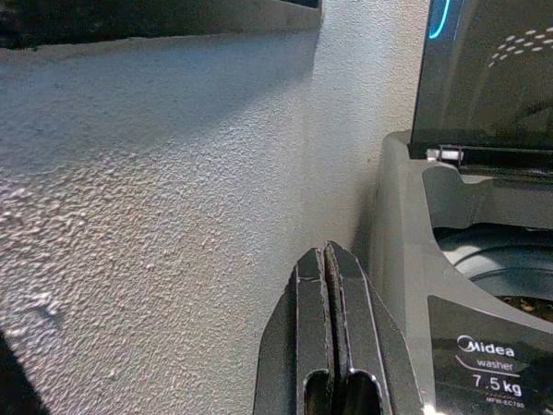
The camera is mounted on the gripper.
Operator: Could you estimate how far point 127,300 is from the camera? Measure in meters. Round it.
Robot: 0.17
Operator: Estimate the camera's range to point 450,275. Measure in meters. Round it.
Robot: 0.29
Operator: Compare the textured grey wall at 162,220 with point 343,115: which one is closer to the camera?
Robot: textured grey wall at 162,220
Operator: What's the z-distance of point 319,15 from the camera? Measure in meters. Round it.
Robot: 0.57
